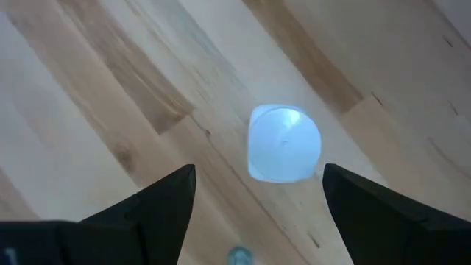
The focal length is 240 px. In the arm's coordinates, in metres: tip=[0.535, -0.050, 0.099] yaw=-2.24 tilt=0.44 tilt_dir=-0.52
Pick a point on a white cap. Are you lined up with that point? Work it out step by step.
White cap: at (283, 132)
Where the gripper would land: (261, 172)
Offset right in the picture: about 0.011 m
Offset up in the picture: about 0.021 m
Picture right, in the arm's axes = (cos(yaw), sin(yaw)) = (cos(-2.24), sin(-2.24)) = (-0.620, -0.784)
Picture up, in the arm's axes = (-sin(yaw), cos(yaw)) = (0.784, -0.620)
Move = offset right * picture right + offset up * picture up = 0.011 * (-0.620, -0.784) + 0.021 * (0.784, -0.620) = (0.010, -0.022) m
New position = tip + move = (0.535, -0.050) + (0.010, -0.022) = (0.545, -0.072) m
Distance to move = sqrt(0.010^2 + (-0.022)^2) = 0.024 m
Lined up (within 0.02 m)? 0.024 >= 0.02, so no
